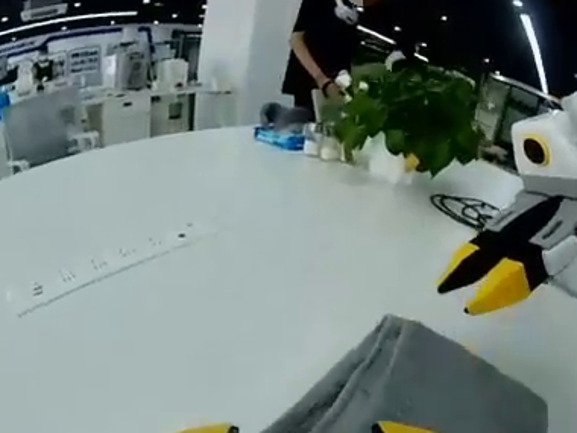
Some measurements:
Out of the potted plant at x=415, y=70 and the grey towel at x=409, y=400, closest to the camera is the grey towel.
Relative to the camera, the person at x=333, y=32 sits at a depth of 1.480 meters.
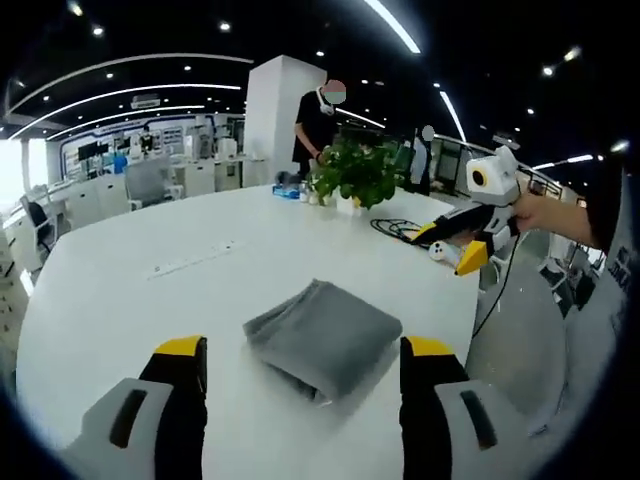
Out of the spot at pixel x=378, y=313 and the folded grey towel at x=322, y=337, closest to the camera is the folded grey towel at x=322, y=337.
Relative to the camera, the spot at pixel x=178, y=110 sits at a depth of 4.493 meters.
